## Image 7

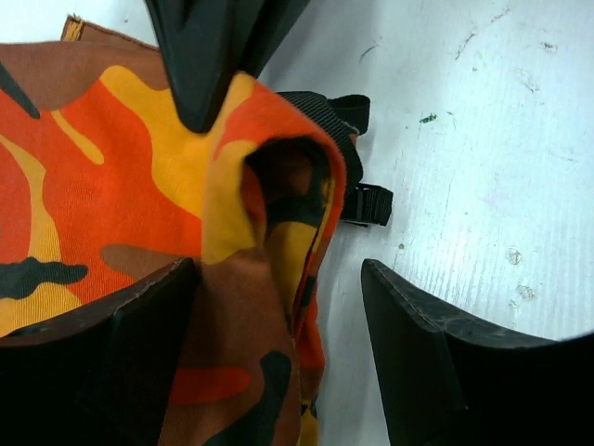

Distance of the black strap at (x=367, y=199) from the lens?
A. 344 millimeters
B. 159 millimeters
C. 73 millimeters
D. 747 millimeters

B. 159 millimeters

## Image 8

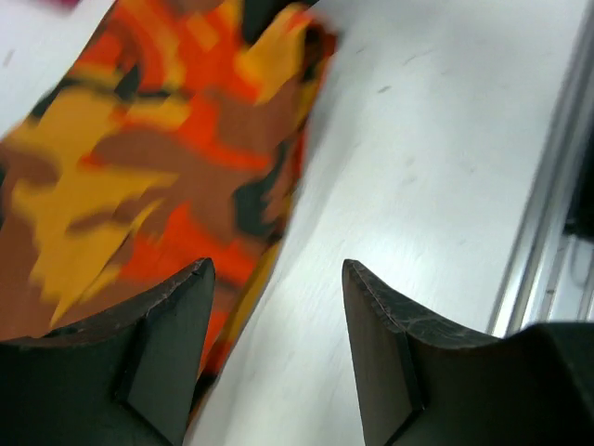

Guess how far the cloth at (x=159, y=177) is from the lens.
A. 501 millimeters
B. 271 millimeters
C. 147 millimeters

B. 271 millimeters

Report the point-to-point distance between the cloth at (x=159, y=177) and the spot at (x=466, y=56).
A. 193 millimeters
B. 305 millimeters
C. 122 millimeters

B. 305 millimeters

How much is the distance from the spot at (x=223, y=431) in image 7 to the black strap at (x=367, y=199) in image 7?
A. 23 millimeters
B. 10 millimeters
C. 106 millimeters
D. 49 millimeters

C. 106 millimeters

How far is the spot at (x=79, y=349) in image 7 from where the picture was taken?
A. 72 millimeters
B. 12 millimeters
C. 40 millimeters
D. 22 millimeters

A. 72 millimeters

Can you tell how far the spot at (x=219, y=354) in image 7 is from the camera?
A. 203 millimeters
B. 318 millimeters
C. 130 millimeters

C. 130 millimeters

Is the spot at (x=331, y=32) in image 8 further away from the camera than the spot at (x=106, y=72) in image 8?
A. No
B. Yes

B. Yes

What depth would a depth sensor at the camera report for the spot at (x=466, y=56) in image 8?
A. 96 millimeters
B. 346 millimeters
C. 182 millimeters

B. 346 millimeters

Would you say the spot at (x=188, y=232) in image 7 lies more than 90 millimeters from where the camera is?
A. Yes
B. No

A. Yes

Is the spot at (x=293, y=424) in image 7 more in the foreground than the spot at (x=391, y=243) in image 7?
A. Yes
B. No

A. Yes

